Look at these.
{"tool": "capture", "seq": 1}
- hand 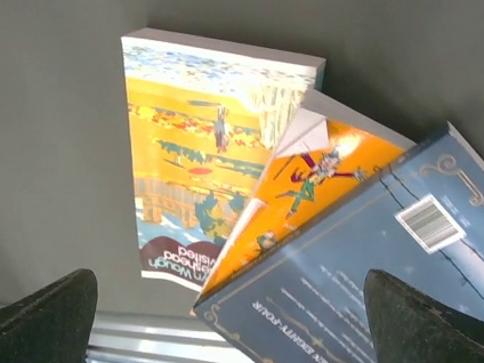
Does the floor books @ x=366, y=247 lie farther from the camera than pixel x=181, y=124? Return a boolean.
False
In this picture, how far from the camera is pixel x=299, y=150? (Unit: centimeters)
It's roughly 25 cm from the lens.
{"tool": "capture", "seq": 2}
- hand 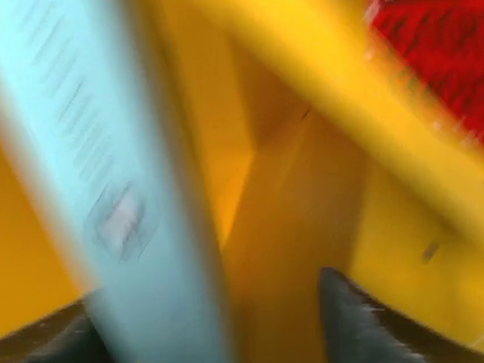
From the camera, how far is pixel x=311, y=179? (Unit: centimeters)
It's about 26 cm away.
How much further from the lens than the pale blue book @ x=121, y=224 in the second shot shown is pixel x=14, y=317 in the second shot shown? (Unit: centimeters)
Depth difference is 11 cm.
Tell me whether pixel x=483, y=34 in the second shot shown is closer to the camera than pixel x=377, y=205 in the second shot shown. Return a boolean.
True
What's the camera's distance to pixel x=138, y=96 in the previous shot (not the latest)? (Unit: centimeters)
31 cm from the camera.
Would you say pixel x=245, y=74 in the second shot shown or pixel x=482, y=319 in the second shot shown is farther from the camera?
It would be pixel x=245, y=74 in the second shot shown.
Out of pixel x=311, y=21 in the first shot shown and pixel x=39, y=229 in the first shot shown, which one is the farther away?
I think pixel x=39, y=229 in the first shot shown.
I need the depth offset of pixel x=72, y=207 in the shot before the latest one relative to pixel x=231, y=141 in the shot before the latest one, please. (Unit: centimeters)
Around 15 cm deeper.
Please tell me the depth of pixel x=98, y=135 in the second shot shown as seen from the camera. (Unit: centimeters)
Roughly 7 cm from the viewpoint.
